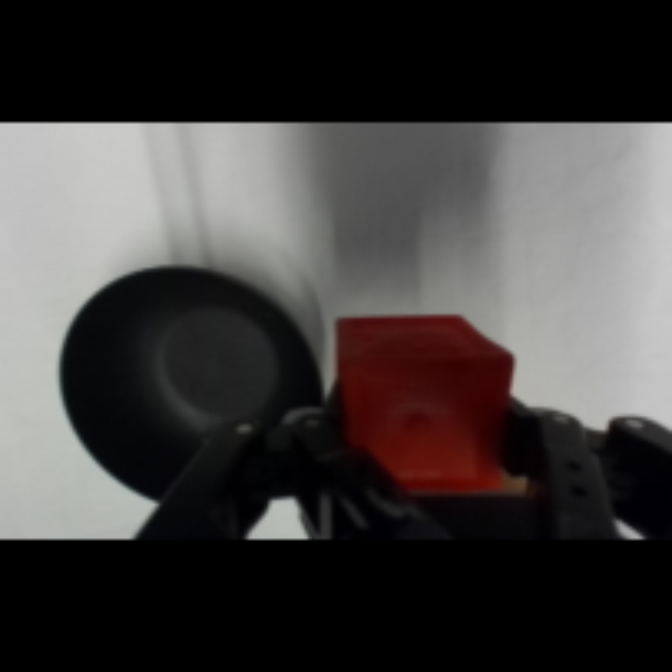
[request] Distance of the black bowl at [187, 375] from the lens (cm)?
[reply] Approx. 32.3cm.
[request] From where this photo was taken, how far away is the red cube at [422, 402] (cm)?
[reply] Approx. 12.6cm.
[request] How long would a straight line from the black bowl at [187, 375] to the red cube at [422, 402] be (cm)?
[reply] Approx. 24.5cm.
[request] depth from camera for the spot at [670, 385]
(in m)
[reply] Approx. 0.301m.
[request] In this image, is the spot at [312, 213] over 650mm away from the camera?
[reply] Nope.
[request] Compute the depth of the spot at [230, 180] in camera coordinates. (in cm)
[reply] Approx. 28.2cm.
